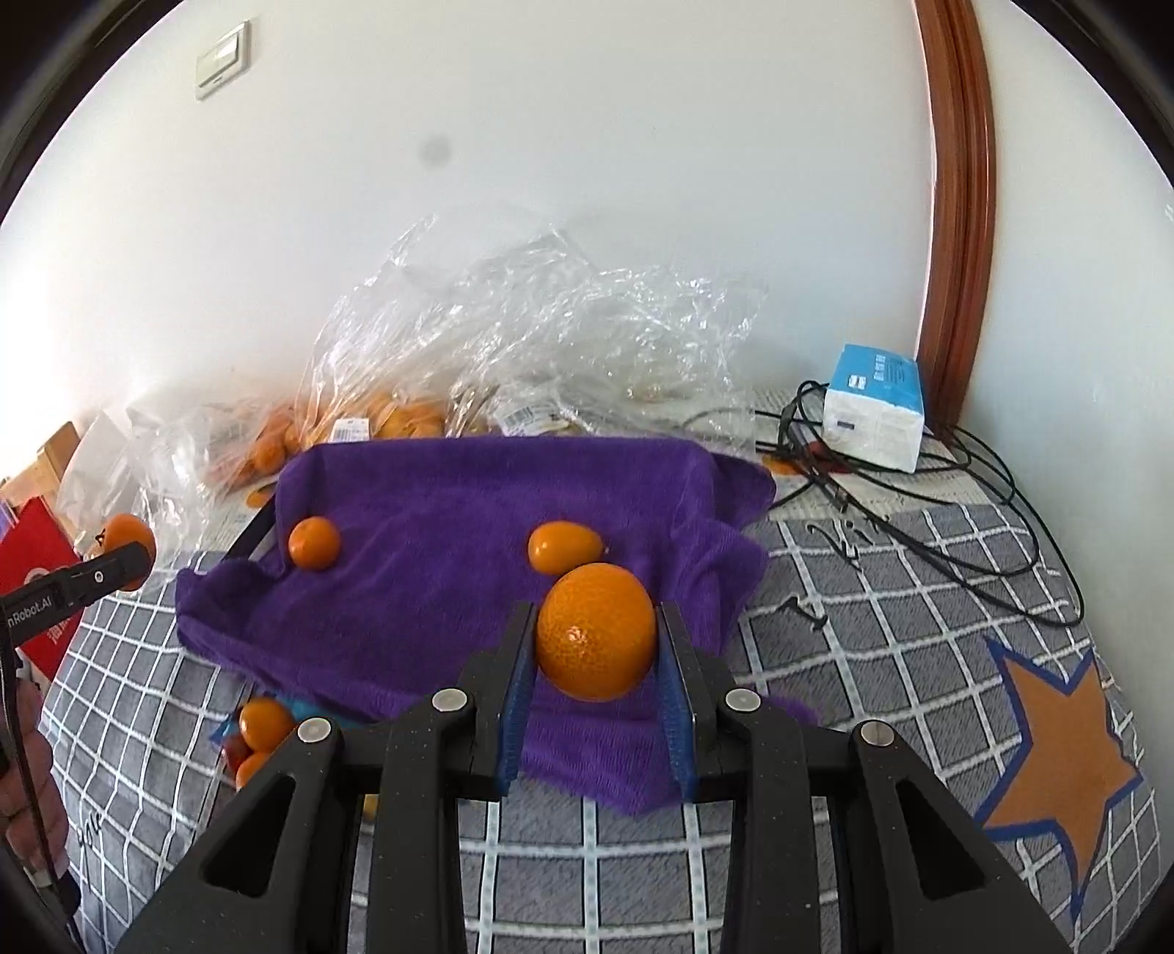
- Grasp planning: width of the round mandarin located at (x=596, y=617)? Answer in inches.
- 1.1 in.
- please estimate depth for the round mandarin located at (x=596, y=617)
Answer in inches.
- 4.0 in.
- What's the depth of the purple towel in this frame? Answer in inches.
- 10.4 in.
